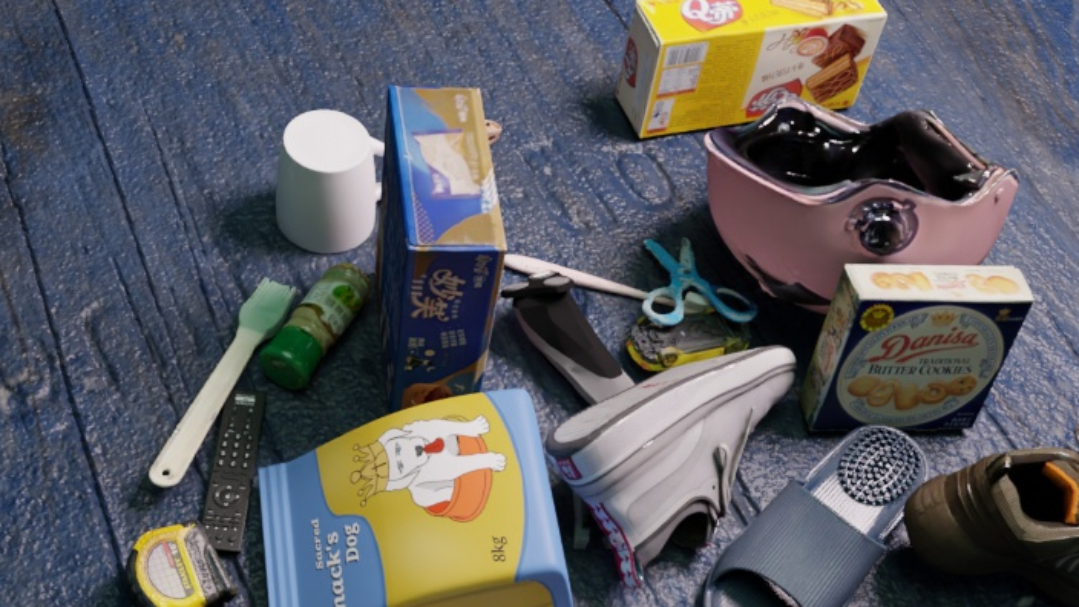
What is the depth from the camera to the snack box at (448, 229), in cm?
103.8
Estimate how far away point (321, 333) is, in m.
1.069
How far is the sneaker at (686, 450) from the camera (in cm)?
106.5
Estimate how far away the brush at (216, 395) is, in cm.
105.7
